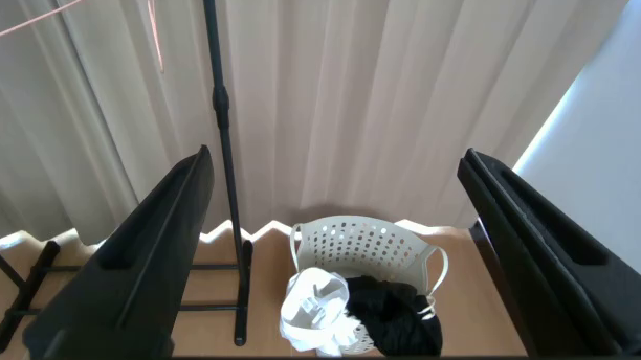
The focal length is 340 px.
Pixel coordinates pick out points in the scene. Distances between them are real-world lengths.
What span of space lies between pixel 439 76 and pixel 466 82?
0.297 feet

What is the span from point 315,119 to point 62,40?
67.5cm

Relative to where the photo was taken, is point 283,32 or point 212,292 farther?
point 212,292

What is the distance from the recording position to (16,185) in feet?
3.691

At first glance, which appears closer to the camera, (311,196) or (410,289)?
(410,289)

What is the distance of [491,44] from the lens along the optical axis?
928 mm

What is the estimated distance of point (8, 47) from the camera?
82.5 cm

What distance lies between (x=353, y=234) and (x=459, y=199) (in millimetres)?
505

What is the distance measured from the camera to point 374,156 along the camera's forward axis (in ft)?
3.900

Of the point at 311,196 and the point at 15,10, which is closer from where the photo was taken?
the point at 15,10

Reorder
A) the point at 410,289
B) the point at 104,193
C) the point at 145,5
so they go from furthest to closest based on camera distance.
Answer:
1. the point at 104,193
2. the point at 410,289
3. the point at 145,5

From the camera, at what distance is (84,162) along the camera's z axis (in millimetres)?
1110

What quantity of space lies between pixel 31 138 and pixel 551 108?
1597 mm

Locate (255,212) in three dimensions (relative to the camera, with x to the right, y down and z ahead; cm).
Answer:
(-25.5, 12.9, 133.4)

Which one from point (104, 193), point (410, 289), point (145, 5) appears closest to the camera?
point (145, 5)

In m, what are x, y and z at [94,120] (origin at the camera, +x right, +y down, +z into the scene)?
(-0.643, -0.169, 0.953)

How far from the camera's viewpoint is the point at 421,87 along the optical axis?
100.7cm

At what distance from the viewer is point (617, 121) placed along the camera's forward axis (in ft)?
3.034

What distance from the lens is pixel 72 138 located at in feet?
3.431

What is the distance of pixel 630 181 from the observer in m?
0.895

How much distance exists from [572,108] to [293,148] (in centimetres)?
87.5

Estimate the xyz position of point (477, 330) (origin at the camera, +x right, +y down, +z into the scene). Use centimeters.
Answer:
(57.9, 55.6, 127.5)

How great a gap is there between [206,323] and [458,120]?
1.085m
